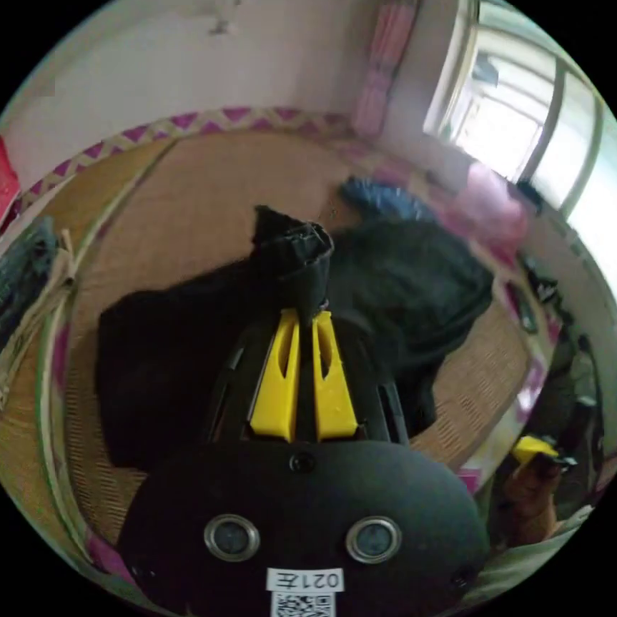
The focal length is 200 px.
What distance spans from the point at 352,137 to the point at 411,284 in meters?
2.157

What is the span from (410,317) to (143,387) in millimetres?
389

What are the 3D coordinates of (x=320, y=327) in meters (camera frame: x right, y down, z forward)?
(0.006, 0.010, 0.107)

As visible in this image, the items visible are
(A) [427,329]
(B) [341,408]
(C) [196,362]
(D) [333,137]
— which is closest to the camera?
(B) [341,408]

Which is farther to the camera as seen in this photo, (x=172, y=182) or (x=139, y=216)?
(x=172, y=182)

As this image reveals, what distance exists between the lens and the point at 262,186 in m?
0.588

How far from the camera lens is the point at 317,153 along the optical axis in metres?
0.974

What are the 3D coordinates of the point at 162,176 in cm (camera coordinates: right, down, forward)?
(-60.7, -55.0, 60.4)

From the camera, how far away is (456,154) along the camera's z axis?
37.97 inches

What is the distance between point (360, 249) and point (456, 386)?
0.960ft

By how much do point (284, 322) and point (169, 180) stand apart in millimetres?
864

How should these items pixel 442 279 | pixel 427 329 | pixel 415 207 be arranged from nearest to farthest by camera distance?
pixel 427 329
pixel 442 279
pixel 415 207

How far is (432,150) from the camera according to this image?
110.0 cm

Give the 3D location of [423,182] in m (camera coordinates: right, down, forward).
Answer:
(0.724, -0.795, 1.012)

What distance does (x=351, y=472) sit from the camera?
43 millimetres

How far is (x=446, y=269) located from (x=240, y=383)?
18.21 inches

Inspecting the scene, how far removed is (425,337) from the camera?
276mm

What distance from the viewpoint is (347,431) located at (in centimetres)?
6.0

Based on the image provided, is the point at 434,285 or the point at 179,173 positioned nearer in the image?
the point at 434,285

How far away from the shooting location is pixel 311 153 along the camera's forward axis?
0.955m

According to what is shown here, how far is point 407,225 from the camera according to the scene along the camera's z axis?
43.3 centimetres

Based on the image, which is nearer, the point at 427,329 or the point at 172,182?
the point at 427,329

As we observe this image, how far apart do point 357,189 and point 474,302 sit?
0.455 meters
